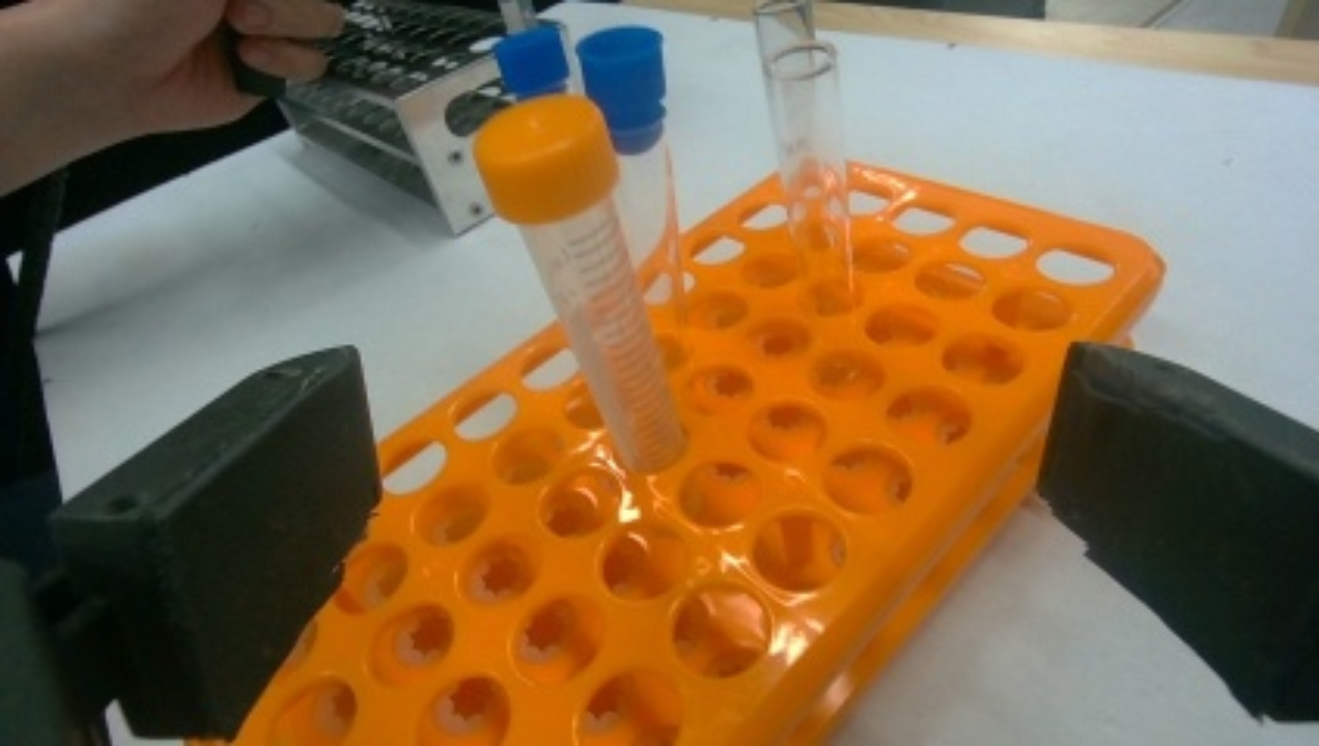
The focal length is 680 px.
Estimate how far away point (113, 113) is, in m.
0.285
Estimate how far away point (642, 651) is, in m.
0.127
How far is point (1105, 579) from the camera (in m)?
0.169
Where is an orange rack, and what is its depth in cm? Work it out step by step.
Location: (934, 327)
Endpoints: (502, 357), (878, 669)
Size in pixels = √((878 − 502)² + (669 − 357)²) = 489 px
Real size ≈ 12.6 cm
Distance = focal length × real size ÷ size in pixels = 680 × 12.6 ÷ 489 = 17.5 cm
